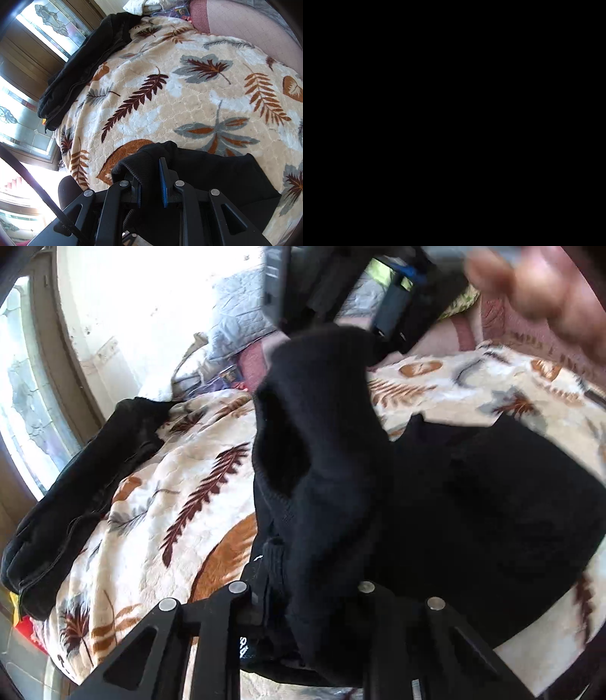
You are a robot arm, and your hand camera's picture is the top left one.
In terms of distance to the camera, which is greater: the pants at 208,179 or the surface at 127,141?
The surface at 127,141, it's more distant.
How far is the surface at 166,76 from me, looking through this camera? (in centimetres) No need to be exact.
I'd say 27 cm.
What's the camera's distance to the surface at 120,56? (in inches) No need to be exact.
That's 15 in.
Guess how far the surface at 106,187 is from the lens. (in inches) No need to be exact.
That's 9 in.
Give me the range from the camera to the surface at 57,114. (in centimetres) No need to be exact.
The camera is 36 cm from the surface at 57,114.
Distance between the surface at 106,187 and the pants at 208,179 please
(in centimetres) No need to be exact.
About 21 cm apart.
